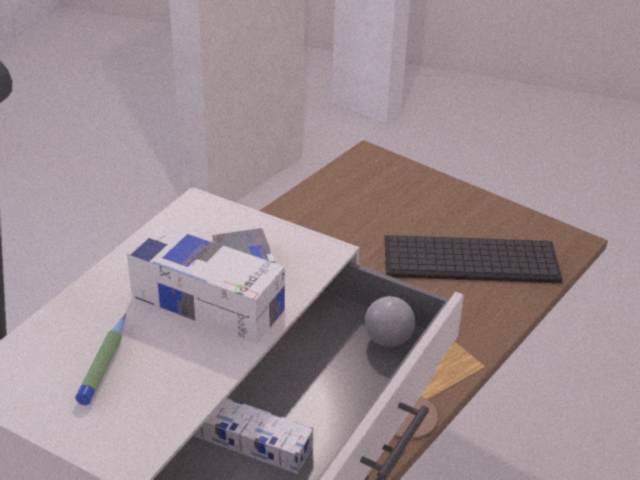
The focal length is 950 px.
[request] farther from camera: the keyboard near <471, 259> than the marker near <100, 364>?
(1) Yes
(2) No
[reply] (1) Yes
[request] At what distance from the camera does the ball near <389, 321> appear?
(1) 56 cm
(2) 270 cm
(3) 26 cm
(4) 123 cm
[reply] (4) 123 cm
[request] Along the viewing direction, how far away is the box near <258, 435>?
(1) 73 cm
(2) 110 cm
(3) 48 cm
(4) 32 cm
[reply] (2) 110 cm
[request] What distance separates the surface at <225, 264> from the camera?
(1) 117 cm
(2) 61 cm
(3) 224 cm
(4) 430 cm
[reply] (1) 117 cm
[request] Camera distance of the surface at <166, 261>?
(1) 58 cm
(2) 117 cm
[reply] (2) 117 cm
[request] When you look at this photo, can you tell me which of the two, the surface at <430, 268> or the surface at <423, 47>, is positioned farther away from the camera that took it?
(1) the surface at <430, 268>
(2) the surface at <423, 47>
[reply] (2) the surface at <423, 47>
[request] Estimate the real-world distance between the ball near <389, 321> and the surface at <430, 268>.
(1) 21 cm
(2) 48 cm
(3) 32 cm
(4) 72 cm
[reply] (4) 72 cm
